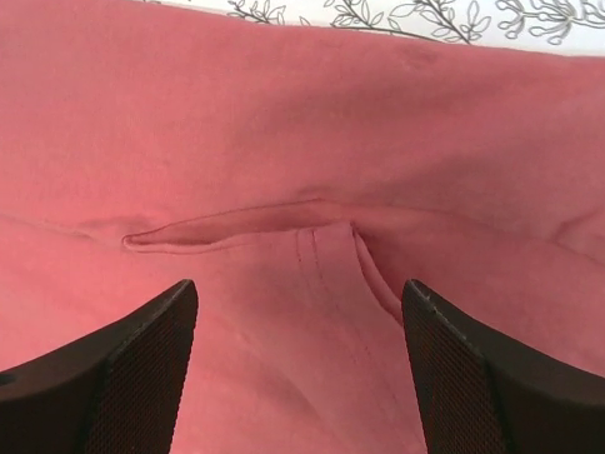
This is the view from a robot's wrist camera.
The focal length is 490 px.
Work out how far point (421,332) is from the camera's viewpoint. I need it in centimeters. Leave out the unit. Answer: 12.6
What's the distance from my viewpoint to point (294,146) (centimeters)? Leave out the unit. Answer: 19.7
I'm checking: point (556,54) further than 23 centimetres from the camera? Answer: No.
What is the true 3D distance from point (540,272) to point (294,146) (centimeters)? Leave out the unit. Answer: 10.4
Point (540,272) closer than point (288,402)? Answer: Yes.
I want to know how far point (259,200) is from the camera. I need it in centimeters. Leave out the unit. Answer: 20.7
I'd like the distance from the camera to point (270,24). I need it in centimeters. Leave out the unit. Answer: 19.2
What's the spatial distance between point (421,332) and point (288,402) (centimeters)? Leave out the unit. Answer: 11.1
